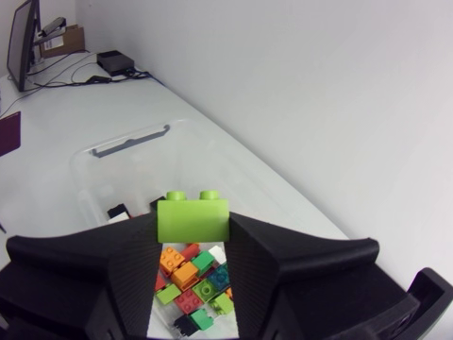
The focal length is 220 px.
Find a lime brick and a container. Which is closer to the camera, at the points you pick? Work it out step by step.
Lime brick: at (192, 219), depth: about 9.3 cm
Container: at (130, 144), depth: about 29.3 cm
Depths: 9.3 < 29.3
Closer to the camera: lime brick
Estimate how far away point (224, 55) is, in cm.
53.1
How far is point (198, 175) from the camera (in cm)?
33.0
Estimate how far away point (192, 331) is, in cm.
22.1
